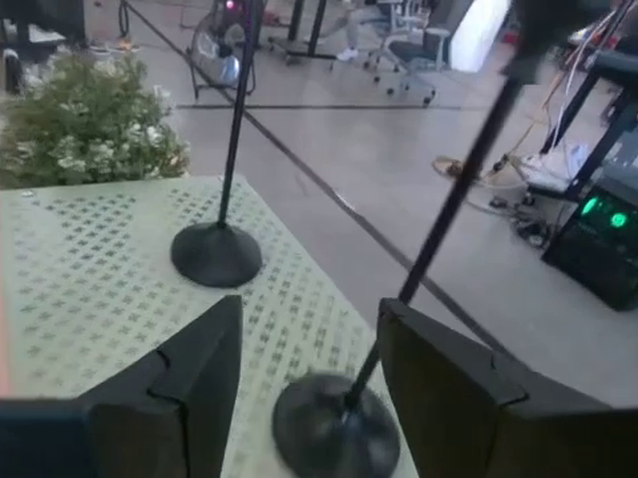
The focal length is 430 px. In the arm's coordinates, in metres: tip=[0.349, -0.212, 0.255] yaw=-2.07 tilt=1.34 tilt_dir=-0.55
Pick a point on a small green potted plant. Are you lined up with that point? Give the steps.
Small green potted plant: at (81, 132)
Going straight down, the gripper lands: below the image
Offset right in the image ≈ -0.163 m
Offset up in the image ≈ 0.292 m
Image right, in the arm's axes = (cos(yaw), sin(yaw)) = (cos(-2.07), sin(-2.07)) = (-0.479, -0.878)
Image up, in the arm's axes = (-sin(yaw), cos(yaw)) = (0.878, -0.479)
Move = offset right · image right + offset up · image up = -0.163 · (-0.479, -0.878) + 0.292 · (0.878, -0.479) = (0.334, 0.003) m
Target = tip + move = (0.349, -0.212) + (0.334, 0.003) = (0.683, -0.209) m
Length of the move = √(0.334² + 0.003²) = 0.334 m
Lined up (within 0.02 m)? 0.334 ≥ 0.02, so no
